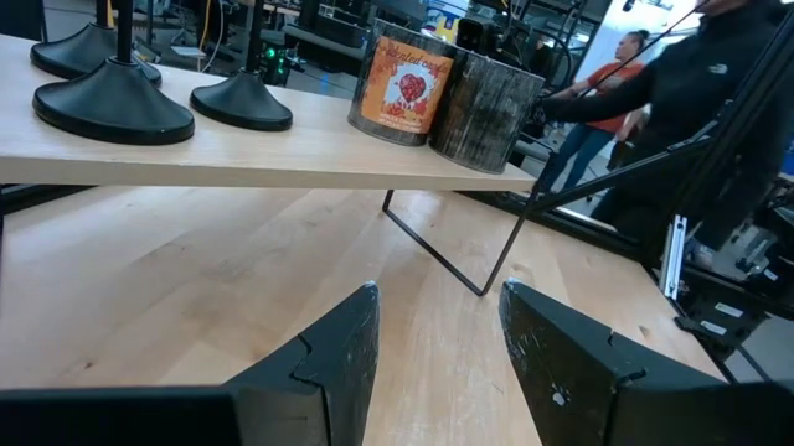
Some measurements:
For the TCP to aim directly at the black candle stick holder at (238, 103), the required in-plane correction is 115 millimeters left and 42 millimeters up.
The remaining forward travel before the fingers are even with the black candle stick holder at (238, 103) is 174 millimeters.
